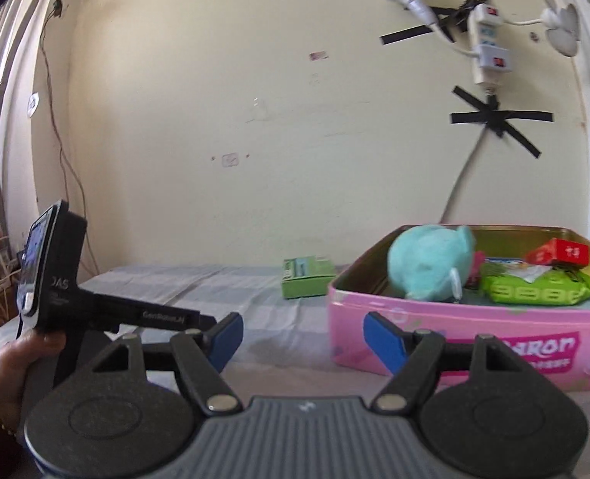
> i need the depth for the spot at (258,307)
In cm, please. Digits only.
27.5
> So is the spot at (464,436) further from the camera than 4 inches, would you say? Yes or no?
no
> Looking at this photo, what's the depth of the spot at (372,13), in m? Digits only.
0.363
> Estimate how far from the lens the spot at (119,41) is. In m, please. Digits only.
0.489
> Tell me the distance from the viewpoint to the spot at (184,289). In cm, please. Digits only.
35.0
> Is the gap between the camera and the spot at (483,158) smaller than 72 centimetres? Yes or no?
yes
